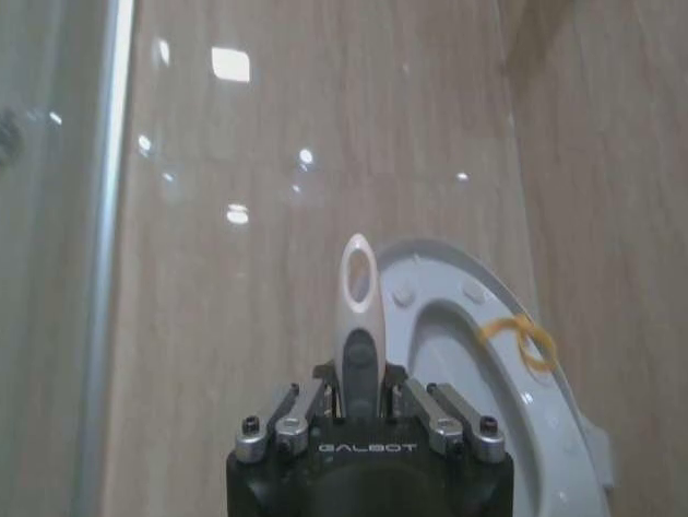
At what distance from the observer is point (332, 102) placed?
3.251ft

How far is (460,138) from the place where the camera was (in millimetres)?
1037

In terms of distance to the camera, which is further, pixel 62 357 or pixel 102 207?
pixel 102 207

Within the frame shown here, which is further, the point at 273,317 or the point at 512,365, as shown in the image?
the point at 273,317

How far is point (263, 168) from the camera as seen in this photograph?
2.954ft

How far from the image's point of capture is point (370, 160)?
0.965 metres

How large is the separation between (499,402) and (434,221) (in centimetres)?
44.0

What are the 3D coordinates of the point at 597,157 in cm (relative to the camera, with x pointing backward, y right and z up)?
(-86.0, 62.0, 18.4)

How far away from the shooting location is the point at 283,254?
85.4 centimetres

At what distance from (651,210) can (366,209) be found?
0.616 m

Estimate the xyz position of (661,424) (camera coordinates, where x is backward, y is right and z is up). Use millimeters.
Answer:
(-699, 633, -249)

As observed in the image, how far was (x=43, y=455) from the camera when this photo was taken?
0.599 m

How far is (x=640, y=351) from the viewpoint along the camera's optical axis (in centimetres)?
74.2

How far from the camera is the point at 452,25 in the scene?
1.095m

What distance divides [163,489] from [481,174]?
95.7 cm

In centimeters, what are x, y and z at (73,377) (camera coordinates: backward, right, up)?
(-65.4, -49.8, -16.5)

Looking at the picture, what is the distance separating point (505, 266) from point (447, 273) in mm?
384

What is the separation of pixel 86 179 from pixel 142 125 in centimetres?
16.4

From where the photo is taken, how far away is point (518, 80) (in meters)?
1.059

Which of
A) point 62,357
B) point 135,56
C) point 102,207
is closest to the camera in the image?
point 62,357

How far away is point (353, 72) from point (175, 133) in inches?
19.45

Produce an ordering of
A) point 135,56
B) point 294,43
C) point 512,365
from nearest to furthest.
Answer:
point 512,365 < point 135,56 < point 294,43
